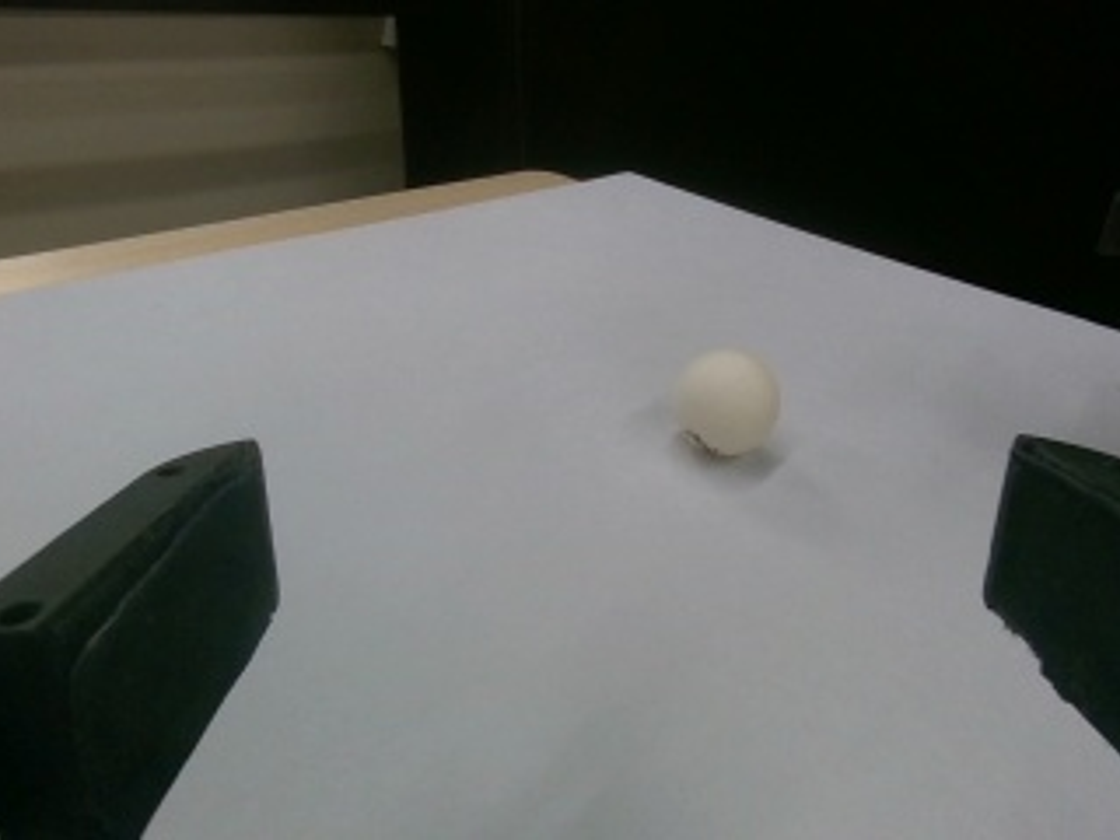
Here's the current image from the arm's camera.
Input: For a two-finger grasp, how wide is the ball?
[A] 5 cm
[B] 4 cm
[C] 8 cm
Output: [B]
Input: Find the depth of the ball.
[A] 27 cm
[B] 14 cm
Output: [A]
